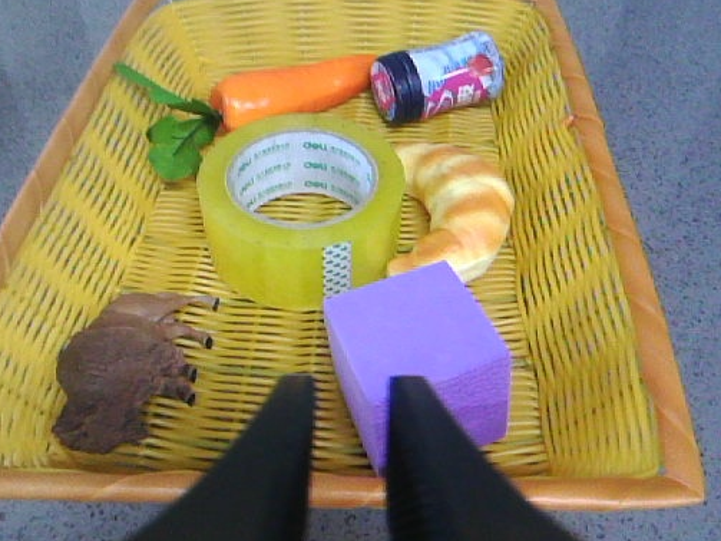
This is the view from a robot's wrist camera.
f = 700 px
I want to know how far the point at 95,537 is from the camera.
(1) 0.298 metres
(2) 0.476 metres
1
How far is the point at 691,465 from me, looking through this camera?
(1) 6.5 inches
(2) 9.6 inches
2
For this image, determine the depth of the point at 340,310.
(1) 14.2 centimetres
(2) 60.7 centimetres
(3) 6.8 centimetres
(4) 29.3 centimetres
4
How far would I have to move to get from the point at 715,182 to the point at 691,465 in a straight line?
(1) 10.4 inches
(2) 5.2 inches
1
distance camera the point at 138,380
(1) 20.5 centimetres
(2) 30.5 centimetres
2
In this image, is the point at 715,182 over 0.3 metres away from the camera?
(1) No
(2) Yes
2
